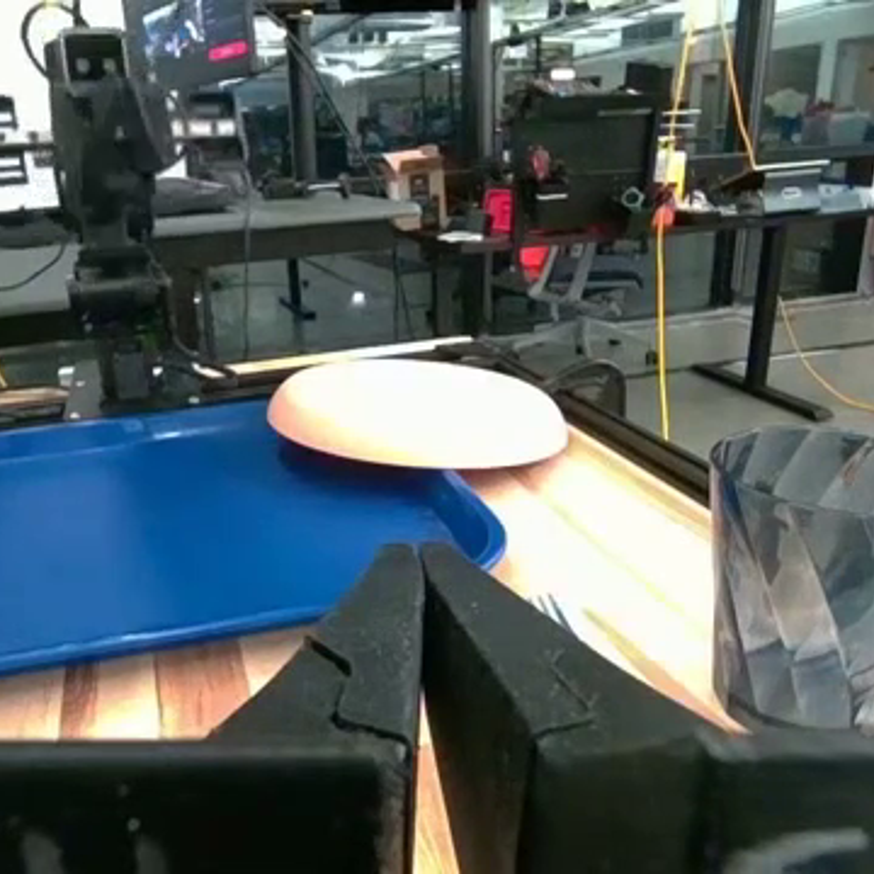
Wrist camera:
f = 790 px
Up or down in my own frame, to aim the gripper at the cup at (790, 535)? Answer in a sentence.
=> It's down in the gripper's frame.
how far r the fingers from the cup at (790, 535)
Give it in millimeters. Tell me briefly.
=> Around 240 mm, I'd say.
